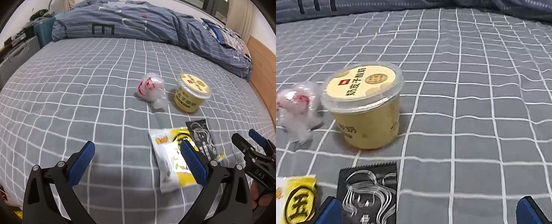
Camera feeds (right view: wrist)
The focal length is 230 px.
Query: camera to the bed @ <538, 119> distance pls
Report lengths in centimetres. Just the number.
Result: 26.3
Query: What distance separates the cup @ <366, 104> from the camera (centimetres)? Just the number.
Result: 19.9
Query: The spot at <349, 157> is less than 50 centimetres from camera, true?
Result: yes
Query: For this image, determine the depth of the spot at <498, 83>. Report lengths in centimetres. Just the number.
Result: 33.0
Query: Please identify which of the spot at <280, 199> and the spot at <374, 36> is nearest the camera.
Result: spot at <280, 199>
